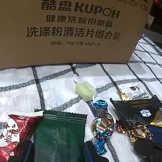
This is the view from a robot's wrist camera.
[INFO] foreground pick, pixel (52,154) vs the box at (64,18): Pixel (52,154).
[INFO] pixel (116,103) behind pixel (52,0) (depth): 0.9 inches.
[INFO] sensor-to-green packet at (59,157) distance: 4.0 inches.
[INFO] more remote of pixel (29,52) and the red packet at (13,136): Pixel (29,52).
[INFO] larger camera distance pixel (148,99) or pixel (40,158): Pixel (148,99).
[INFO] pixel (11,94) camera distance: 5.9 inches.
